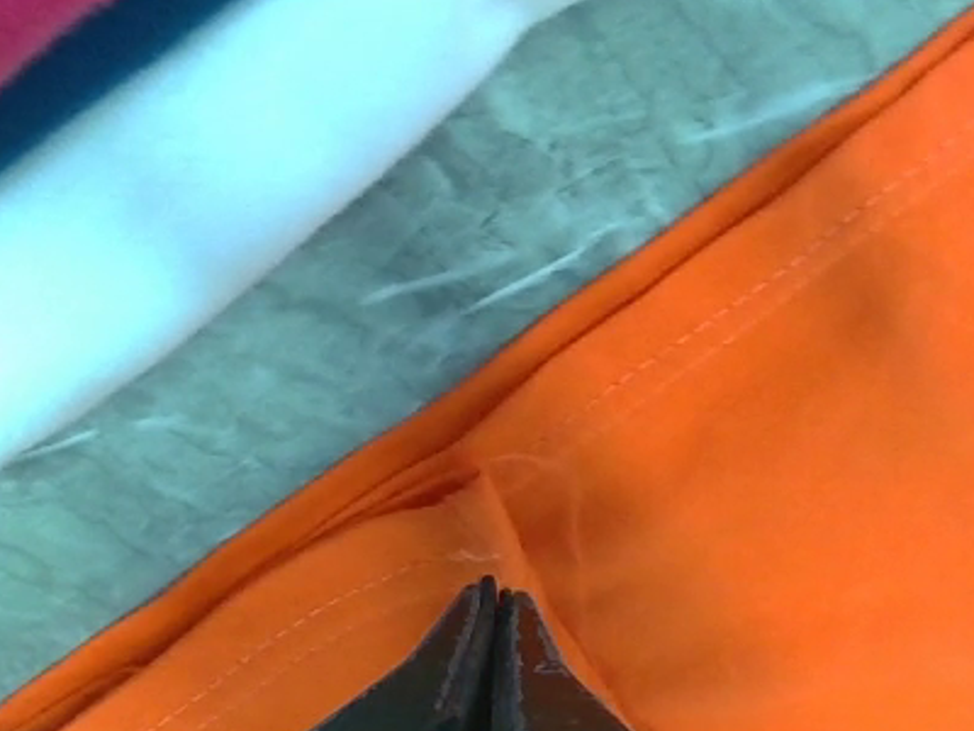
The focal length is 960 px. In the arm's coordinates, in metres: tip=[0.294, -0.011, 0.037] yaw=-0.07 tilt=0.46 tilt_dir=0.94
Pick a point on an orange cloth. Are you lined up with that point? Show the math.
Orange cloth: pixel (909, 483)
Spot straight below the gripper: (475, 550)
Gap right in the picture ≈ 0.090 m
Gap up in the picture ≈ -0.002 m
Picture right, in the arm's axes = (cos(yaw), sin(yaw)) = (cos(-0.07), sin(-0.07)) = (0.998, -0.070)
Picture up, in the arm's axes = (-sin(yaw), cos(yaw)) = (0.070, 0.998)
Move = gap right * picture right + gap up * picture up = 0.090 * (0.998, -0.070) + (-0.002) * (0.070, 0.998) = (0.090, -0.008) m
Target = tip + move = (0.294, -0.011) + (0.090, -0.008) = (0.384, -0.019) m
Distance to move = sqrt(0.090^2 + (-0.008)^2) = 0.090 m
Lined up (within 0.02 m)? 0.090 >= 0.02, so no
